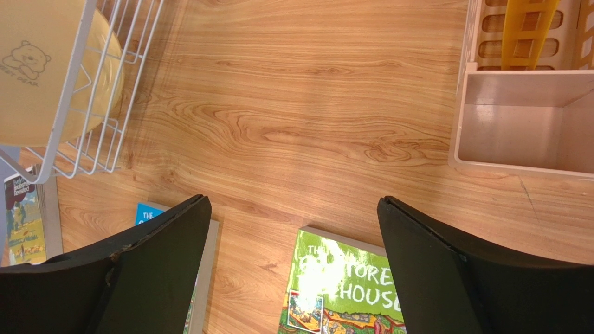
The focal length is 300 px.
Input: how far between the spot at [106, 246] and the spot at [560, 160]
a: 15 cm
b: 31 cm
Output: b
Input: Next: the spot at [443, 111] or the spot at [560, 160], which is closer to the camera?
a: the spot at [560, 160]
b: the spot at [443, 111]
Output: a
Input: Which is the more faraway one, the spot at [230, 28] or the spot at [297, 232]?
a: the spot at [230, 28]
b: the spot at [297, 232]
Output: a
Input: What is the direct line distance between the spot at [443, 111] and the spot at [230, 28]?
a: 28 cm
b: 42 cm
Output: a
